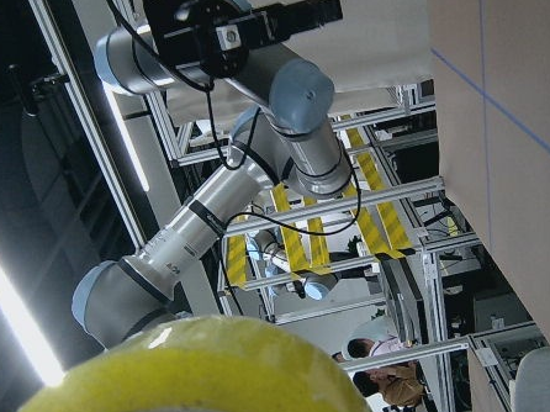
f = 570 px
Pixel column 200, row 62 is at a depth of 53.9 centimeters.
In this image, the depth of pixel column 484, row 22 is roughly 96.1 centimeters.
Pixel column 487, row 177 lies at roughly 111.9 centimeters from the camera.
From where the picture was taken, pixel column 233, row 190 is about 99.6 centimeters away.
The depth of pixel column 180, row 217 is 100.0 centimeters.
Pixel column 253, row 385 is at a depth of 11.9 centimeters.
Relative to the camera, pixel column 152, row 78 sits at a depth of 63.6 centimeters.
